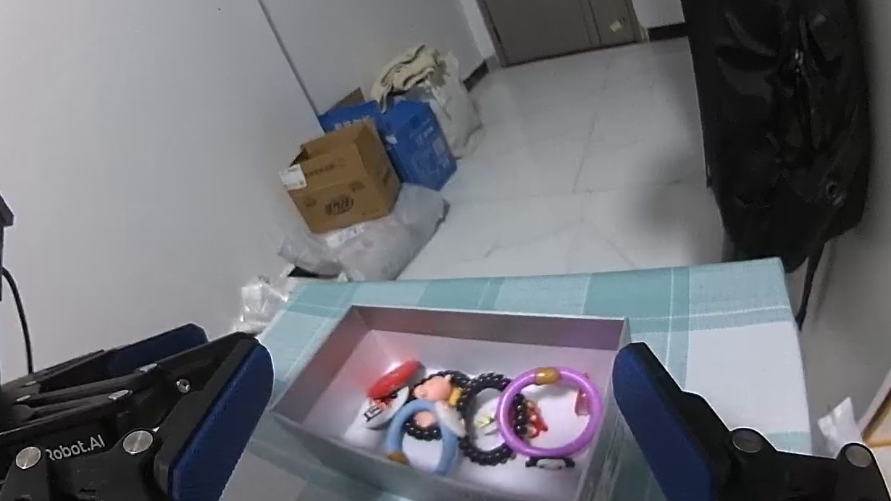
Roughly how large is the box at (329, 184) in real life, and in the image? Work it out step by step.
Actual size ~ 29.6 cm
Endpoints: (292, 200), (389, 161)
Apparent size = sqrt((389 - 292)**2 + (200 - 161)**2) = 105 px
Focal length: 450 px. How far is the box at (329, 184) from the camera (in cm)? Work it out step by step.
Distance = focal length * actual size / apparent size = 450 * 29.6 / 105 = 126.9 cm
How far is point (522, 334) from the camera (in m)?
0.235
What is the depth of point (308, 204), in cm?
121.5
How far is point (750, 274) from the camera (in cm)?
24.9
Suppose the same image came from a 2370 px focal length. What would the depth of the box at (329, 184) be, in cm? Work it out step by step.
Distance = focal length * actual size / apparent size = 2370 * 29.6 / 105 = 668.1 cm
